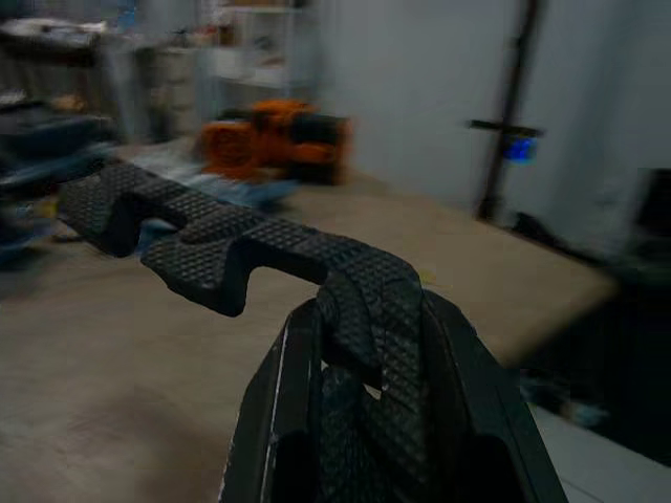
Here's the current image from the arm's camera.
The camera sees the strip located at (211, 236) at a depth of 0.12 meters.
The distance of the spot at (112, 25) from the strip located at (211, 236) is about 0.57 meters.
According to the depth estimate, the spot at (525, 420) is 0.07 meters from the camera.
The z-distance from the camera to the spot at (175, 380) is 0.25 meters.
